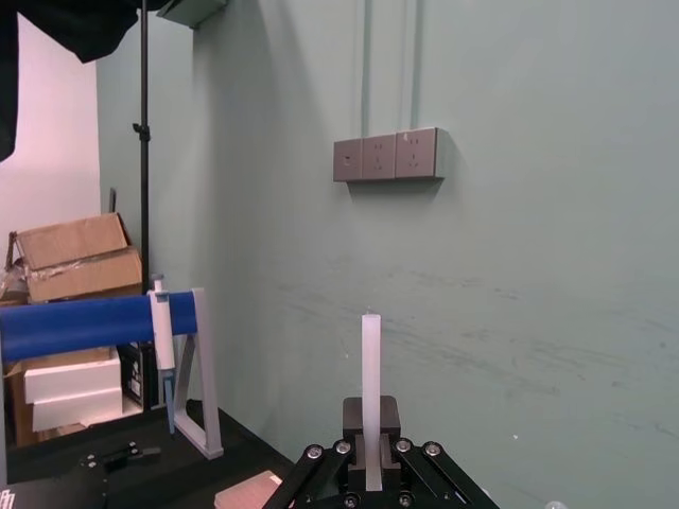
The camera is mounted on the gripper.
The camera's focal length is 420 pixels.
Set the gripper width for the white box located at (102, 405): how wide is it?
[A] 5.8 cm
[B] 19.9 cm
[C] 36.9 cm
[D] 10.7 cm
D
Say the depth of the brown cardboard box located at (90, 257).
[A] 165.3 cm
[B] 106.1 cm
A
